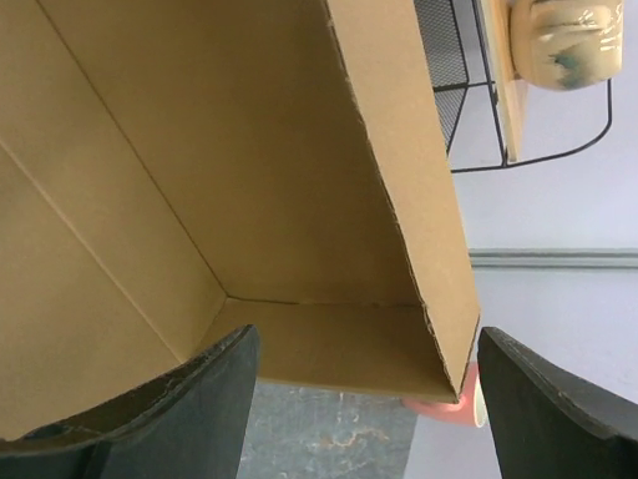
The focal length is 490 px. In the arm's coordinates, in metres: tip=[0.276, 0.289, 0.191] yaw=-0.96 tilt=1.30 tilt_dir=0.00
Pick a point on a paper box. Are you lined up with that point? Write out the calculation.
Paper box: pixel (209, 142)
Where the gripper would land if it went straight down: (27, 320)
Error right in the picture ~ 0.051 m
Error up in the picture ~ 0.088 m
Picture right, in the arm's axes = (cos(yaw), sin(yaw)) = (cos(-0.96), sin(-0.96)) = (0.574, -0.819)
Picture up, in the arm's axes = (-sin(yaw), cos(yaw)) = (0.819, 0.574)
Move = error right * picture right + error up * picture up = 0.051 * (0.574, -0.819) + 0.088 * (0.819, 0.574) = (0.101, 0.009) m
Goal = tip + move = (0.276, 0.289) + (0.101, 0.009) = (0.377, 0.298) m
Length of the move = sqrt(0.101**2 + 0.009**2) = 0.101 m
Lined up (within 0.02 m)? 0.101 >= 0.02, so no
